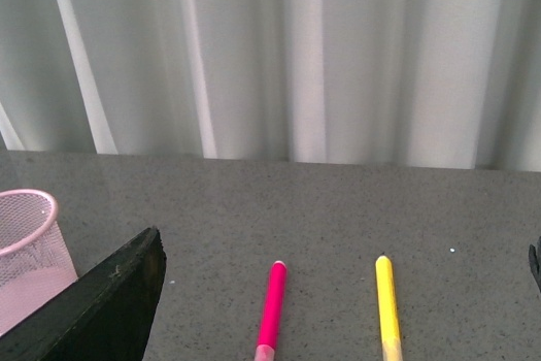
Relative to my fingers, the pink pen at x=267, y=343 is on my left.
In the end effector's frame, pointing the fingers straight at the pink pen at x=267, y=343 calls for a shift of 0.04 m to the left and 0.27 m down.
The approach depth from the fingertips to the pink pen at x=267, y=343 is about 0.14 m.
